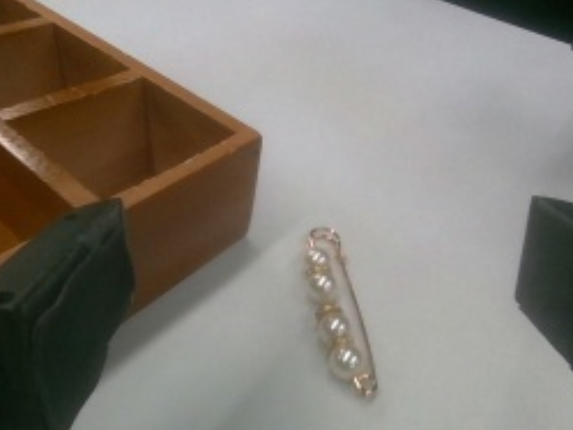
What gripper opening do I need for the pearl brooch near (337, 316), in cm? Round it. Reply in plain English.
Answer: The breadth of the pearl brooch near (337, 316) is about 2 cm.
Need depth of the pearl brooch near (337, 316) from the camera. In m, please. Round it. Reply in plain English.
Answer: Along the camera's viewing axis, the pearl brooch near (337, 316) is 0.18 m out.
